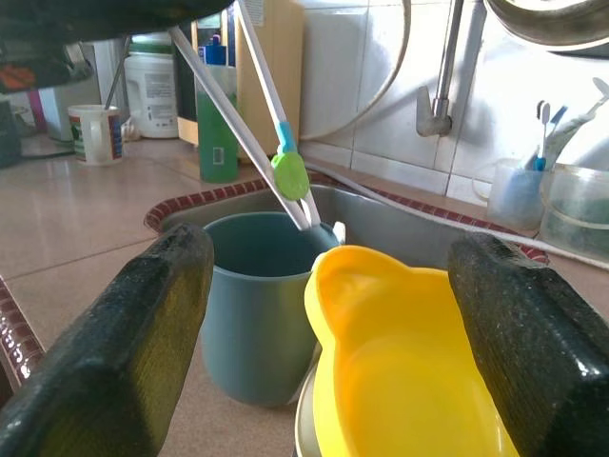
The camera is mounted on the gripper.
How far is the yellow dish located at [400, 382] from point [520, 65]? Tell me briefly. Just about 50.5 centimetres.
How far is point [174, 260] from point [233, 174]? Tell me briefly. Just about 55.4 centimetres.
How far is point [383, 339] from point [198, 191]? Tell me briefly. Just about 45.0 centimetres.
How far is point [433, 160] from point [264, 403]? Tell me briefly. Just about 51.2 centimetres.
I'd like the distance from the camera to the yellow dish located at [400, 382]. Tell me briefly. Around 16.4 centimetres.
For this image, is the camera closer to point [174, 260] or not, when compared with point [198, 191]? yes
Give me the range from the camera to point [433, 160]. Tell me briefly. About 62.1 centimetres.
